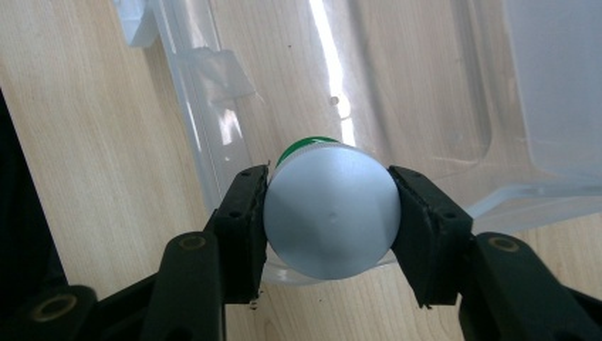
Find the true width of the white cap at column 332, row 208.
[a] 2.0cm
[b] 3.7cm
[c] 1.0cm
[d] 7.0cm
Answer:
b
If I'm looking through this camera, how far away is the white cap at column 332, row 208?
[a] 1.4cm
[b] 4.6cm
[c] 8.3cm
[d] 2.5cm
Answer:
c
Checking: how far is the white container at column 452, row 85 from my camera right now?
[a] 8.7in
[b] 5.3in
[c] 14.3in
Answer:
a
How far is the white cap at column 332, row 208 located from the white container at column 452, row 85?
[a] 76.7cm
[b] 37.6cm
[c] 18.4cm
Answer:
c
